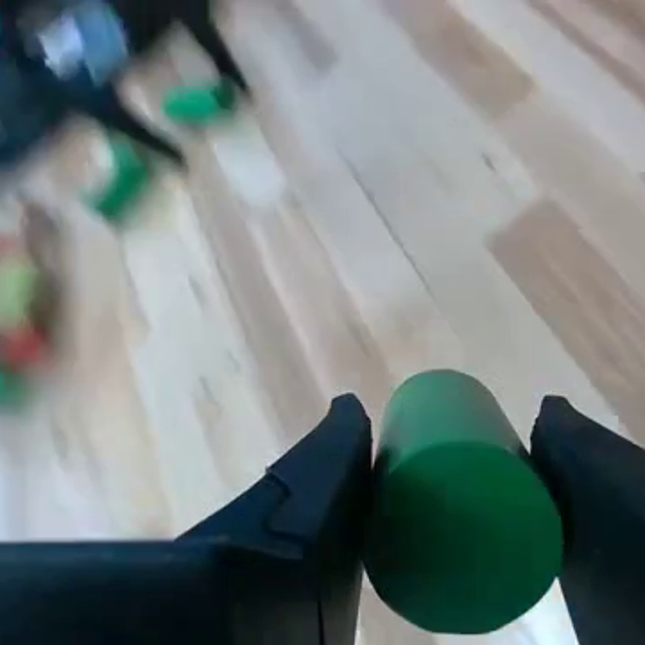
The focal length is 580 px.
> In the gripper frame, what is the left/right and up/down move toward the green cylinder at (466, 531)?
right by 0.0 cm / down by 0.1 cm
